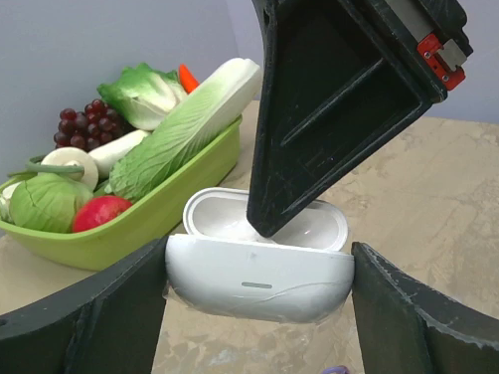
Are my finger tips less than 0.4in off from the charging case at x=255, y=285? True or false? false
